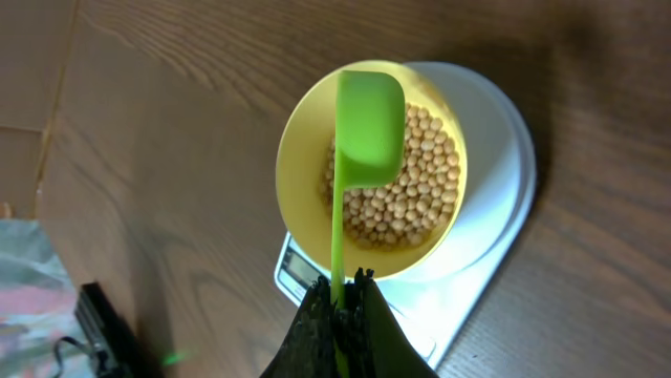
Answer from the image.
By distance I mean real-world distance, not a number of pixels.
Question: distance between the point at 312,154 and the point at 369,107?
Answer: 123 millimetres

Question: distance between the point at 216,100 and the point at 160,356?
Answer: 340 millimetres

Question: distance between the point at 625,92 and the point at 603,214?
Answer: 68 millimetres

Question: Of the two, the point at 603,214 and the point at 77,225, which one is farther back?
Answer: the point at 77,225

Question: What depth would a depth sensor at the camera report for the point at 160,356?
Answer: 444 millimetres

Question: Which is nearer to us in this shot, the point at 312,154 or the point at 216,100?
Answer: the point at 312,154

